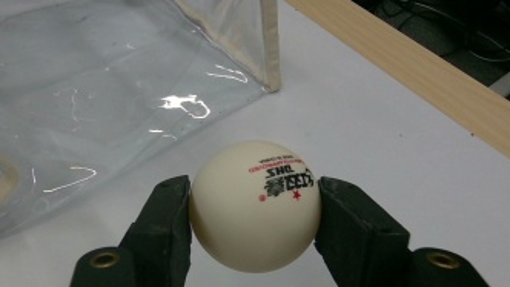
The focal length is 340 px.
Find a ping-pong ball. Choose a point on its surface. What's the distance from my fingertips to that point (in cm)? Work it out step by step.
Where the fingertips would meet: pixel (253, 203), depth ≈ 11.2 cm
Ping-pong ball: pixel (255, 194), depth ≈ 7.7 cm
Forward = object depth - fingertip depth = 7.7 - 11.2 = -3.5 cm
Right of the fingertips ≈ -0.2 cm
Down from the fingertips ≈ -0.4 cm
Distance = √(forward² + right² + down²) = √((-3.5)² + (-0.2)² + (-0.4)²) = 3.5 cm
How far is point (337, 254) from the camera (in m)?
0.08
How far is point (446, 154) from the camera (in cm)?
24.6
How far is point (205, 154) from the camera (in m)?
0.23
